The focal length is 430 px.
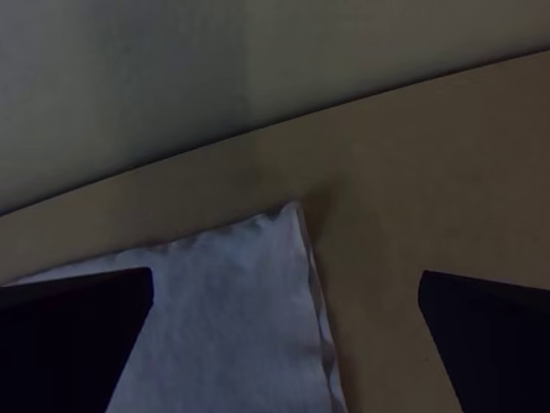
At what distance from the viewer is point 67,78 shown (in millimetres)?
259

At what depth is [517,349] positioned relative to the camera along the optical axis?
6.4 centimetres

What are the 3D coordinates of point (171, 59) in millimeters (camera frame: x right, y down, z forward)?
(-69, -96, 264)

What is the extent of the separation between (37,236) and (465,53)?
373mm

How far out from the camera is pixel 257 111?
312mm

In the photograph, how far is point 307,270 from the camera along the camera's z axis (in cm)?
24.3

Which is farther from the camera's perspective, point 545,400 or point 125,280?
point 125,280

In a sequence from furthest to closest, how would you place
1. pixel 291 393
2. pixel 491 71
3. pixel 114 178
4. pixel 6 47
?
1. pixel 114 178
2. pixel 491 71
3. pixel 6 47
4. pixel 291 393

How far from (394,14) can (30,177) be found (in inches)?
12.77

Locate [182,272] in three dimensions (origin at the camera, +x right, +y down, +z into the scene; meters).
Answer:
(-0.059, 0.042, 0.264)

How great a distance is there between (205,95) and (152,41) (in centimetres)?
5.9

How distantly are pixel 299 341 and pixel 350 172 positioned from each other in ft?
0.367

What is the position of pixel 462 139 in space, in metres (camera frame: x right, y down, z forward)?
(0.125, -0.043, 0.261)

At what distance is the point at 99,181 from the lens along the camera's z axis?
1.132 feet

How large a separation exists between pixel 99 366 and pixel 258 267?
6.87 inches

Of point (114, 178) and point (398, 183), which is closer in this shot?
point (398, 183)

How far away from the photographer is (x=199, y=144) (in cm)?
33.0

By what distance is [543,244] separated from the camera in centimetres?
21.4

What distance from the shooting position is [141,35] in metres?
0.244

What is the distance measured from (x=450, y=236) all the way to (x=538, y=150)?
90mm

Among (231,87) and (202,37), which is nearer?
(202,37)

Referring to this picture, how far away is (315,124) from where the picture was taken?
29.7 centimetres

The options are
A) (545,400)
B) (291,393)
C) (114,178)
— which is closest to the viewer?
(545,400)
